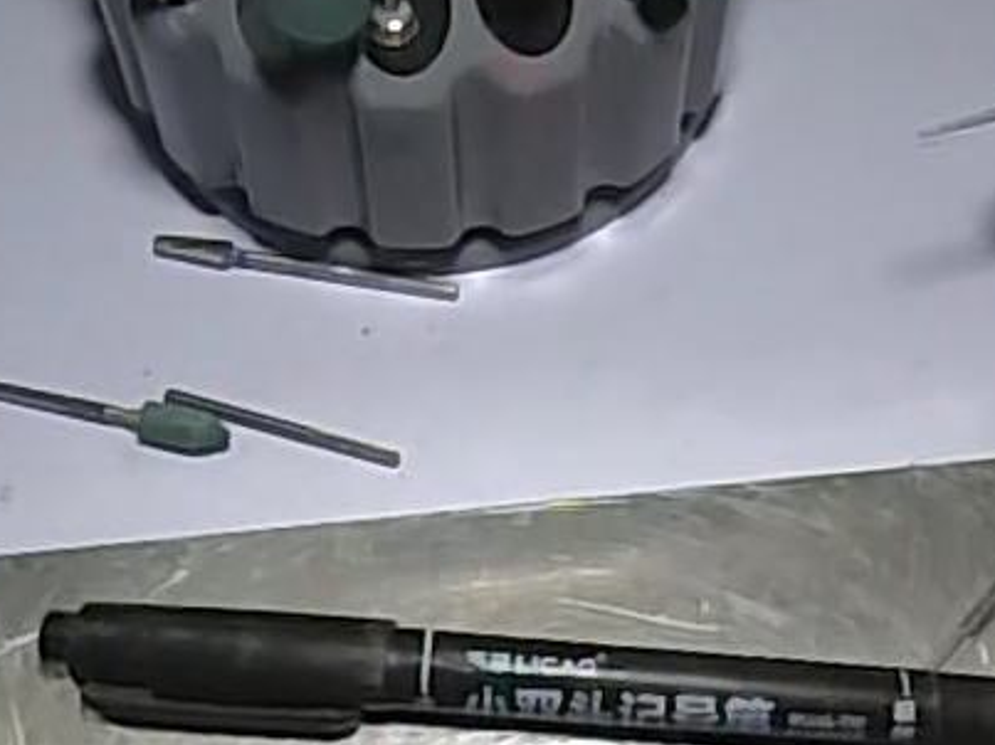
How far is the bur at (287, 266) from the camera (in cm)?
24.5
